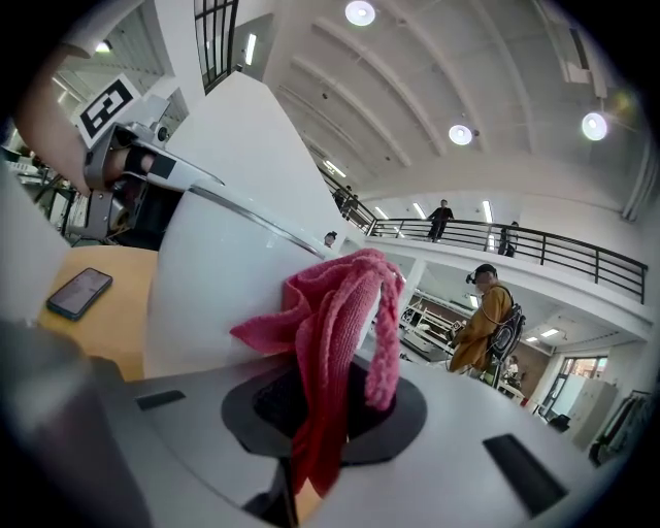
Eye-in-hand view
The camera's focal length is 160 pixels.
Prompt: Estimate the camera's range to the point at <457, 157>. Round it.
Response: ~303cm.

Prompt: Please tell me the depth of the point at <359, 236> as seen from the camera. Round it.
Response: ~487cm.

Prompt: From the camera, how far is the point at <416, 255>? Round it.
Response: ~345cm.

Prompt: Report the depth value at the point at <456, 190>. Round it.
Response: ~309cm.

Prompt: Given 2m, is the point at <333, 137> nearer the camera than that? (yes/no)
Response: No.

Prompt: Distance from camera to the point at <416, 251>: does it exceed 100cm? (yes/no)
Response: Yes.

